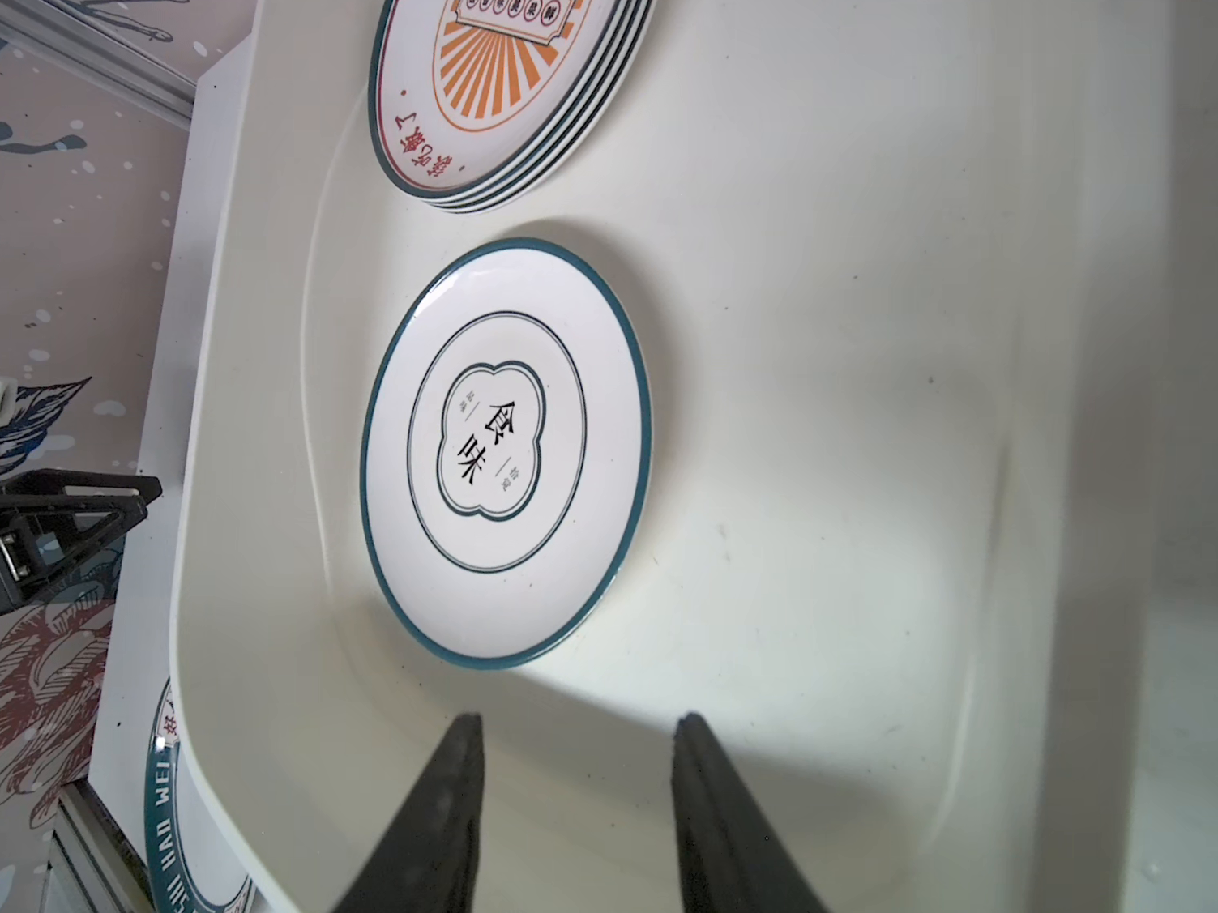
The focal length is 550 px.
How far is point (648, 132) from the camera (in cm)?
23.5
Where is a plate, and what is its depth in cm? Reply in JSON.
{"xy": [506, 424], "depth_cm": 25.8}
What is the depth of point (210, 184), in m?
0.549
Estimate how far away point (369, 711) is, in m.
0.268
